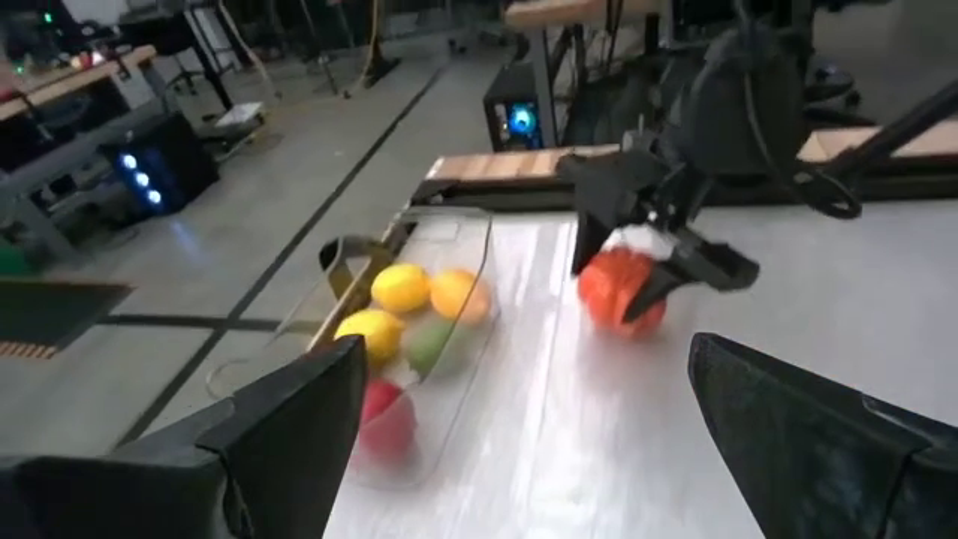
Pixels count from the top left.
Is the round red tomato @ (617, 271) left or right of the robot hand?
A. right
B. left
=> A
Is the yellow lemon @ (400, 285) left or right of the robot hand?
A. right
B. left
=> B
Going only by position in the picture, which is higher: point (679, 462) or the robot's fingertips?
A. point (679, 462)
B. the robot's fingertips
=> B
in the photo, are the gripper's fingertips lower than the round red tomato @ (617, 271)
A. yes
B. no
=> A
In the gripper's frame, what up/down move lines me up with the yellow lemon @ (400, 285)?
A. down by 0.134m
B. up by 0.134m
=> A
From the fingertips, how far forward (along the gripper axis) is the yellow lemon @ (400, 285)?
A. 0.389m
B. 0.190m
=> A
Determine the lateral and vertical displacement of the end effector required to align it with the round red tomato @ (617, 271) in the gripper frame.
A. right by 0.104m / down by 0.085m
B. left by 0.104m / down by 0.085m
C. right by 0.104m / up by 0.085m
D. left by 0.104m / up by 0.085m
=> A
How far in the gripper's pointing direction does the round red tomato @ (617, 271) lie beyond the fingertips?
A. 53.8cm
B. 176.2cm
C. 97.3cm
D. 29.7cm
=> D
